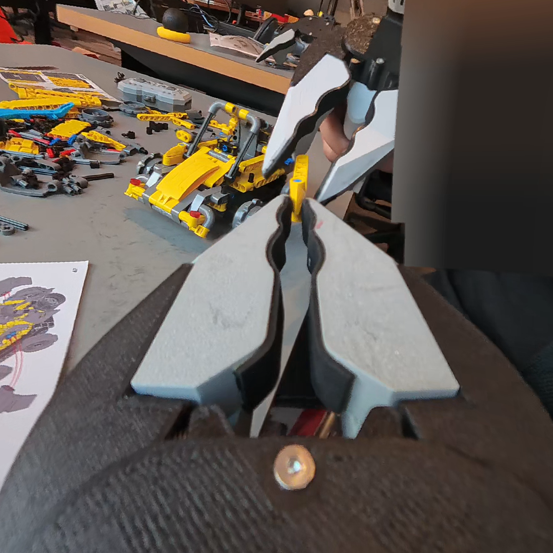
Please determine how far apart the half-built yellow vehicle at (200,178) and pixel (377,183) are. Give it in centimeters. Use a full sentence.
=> The direct distance between the half-built yellow vehicle at (200,178) and pixel (377,183) works out to 103 centimetres.
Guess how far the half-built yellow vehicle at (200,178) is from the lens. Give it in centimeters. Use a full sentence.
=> The half-built yellow vehicle at (200,178) has a depth from the camera of 28 centimetres.
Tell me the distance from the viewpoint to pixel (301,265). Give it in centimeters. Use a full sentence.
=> The camera's distance to pixel (301,265) comes out to 29 centimetres.
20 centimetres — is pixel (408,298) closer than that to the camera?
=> yes
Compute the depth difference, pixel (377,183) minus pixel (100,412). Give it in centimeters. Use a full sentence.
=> Compared with pixel (100,412), pixel (377,183) is farther from the lens by 111 centimetres.
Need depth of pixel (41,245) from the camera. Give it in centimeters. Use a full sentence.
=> From the viewpoint of this photo, pixel (41,245) is 25 centimetres away.
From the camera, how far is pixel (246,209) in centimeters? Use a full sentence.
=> In camera coordinates, pixel (246,209) has a depth of 27 centimetres.
